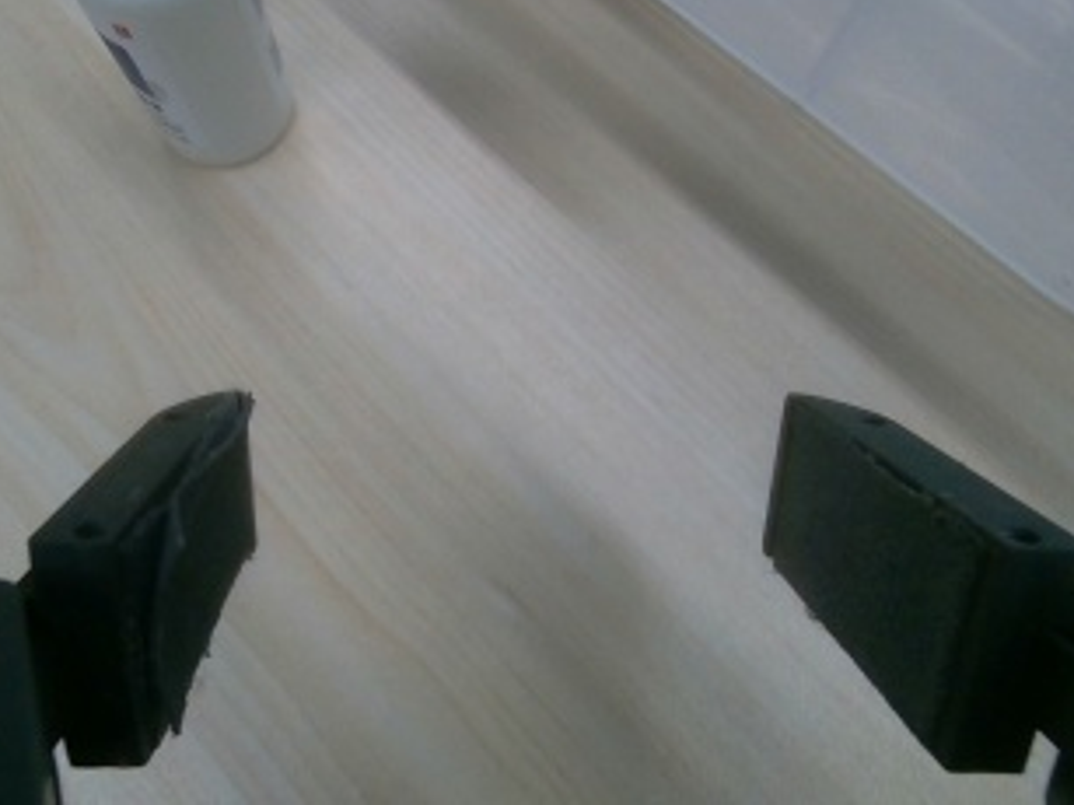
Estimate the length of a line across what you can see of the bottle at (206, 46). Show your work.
Physical span ≈ 2.9 cm
Edge pixels: (126, 73), (272, 25)
Apparent span = sqrt((272 - 126)^2 + (73 - 25)^2) = 154 px
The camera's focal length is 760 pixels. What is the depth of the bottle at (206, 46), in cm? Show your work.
Depth = focal length * physical span / apparent span = 760 * 2.9 / 154 = 14.3 cm
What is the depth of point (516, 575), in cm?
14.4
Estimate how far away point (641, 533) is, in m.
0.14
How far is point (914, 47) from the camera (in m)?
0.17
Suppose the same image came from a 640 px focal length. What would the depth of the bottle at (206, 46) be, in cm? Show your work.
Depth = focal length * physical span / apparent span = 640 * 2.9 / 154 = 12.1 cm
